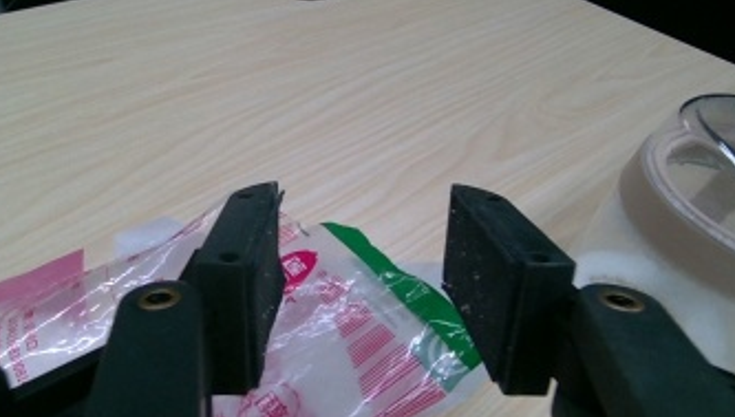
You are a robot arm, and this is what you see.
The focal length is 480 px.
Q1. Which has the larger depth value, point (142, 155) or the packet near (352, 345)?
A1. point (142, 155)

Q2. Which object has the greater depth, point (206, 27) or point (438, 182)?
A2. point (206, 27)

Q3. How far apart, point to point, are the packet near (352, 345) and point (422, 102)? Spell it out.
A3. twenty-four centimetres

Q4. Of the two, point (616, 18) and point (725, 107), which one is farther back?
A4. point (616, 18)

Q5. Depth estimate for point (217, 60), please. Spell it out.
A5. thirty-seven centimetres

